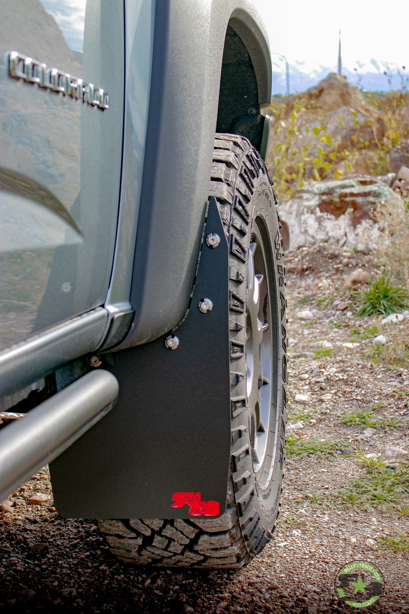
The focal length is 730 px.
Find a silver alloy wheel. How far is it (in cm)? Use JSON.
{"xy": [259, 349], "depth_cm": 157.6}
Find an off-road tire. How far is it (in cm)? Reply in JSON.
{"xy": [245, 481], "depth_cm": 126.5}
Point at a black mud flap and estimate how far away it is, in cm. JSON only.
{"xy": [162, 419], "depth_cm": 118.1}
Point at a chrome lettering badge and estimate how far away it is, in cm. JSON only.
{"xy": [56, 80], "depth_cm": 97.7}
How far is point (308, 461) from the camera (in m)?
1.874
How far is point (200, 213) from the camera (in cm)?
118.1
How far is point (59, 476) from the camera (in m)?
1.203
